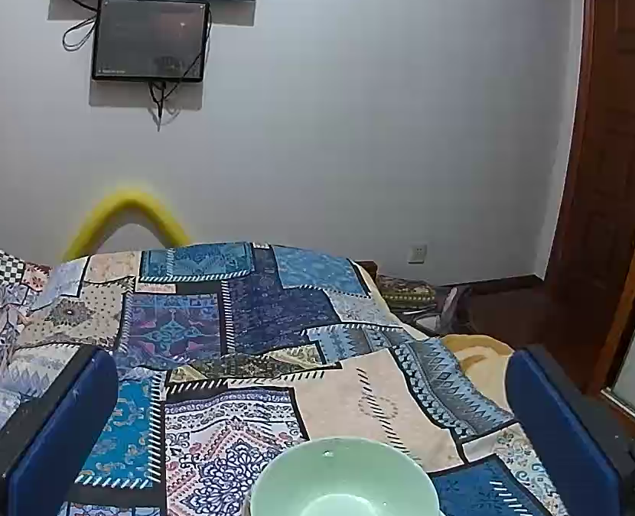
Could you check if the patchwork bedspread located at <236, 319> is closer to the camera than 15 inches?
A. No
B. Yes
A. No
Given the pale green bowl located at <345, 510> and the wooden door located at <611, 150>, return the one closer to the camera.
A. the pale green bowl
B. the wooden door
A. the pale green bowl
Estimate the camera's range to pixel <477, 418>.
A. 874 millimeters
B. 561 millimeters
B. 561 millimeters
